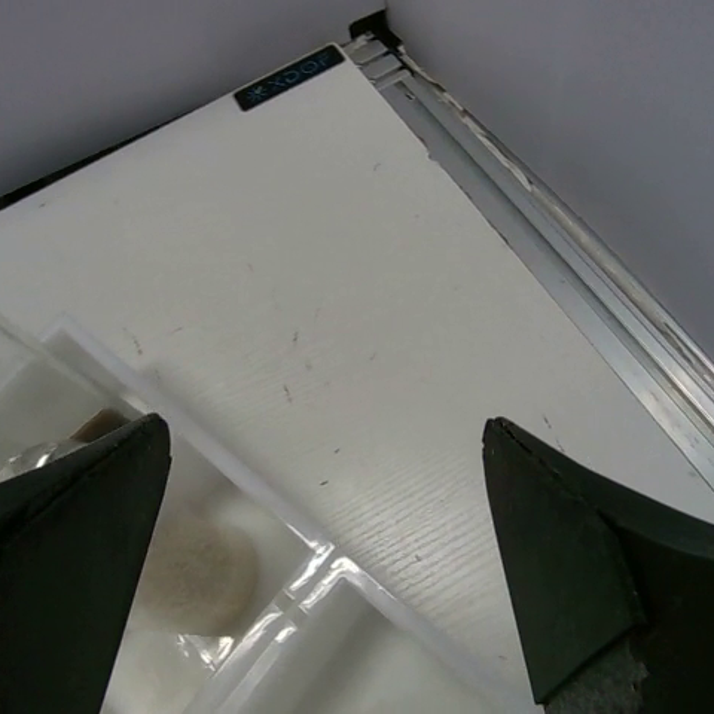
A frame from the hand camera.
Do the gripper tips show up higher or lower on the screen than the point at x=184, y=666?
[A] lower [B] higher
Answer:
[B] higher
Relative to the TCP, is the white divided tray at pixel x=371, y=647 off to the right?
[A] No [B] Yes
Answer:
[B] Yes
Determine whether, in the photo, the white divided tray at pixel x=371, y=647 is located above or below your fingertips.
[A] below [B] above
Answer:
[A] below
